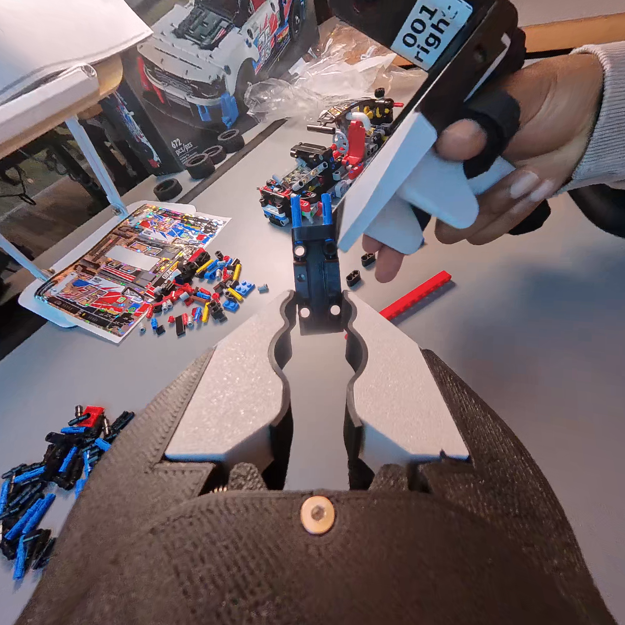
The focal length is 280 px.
Looking at pixel (49,115) and the black subassembly near (316,274), the one further back is pixel (49,115).
Looking at pixel (25,98) and pixel (256,37), the one further back is pixel (256,37).
Looking at pixel (391,39) and pixel (206,5), the one further back is pixel (206,5).
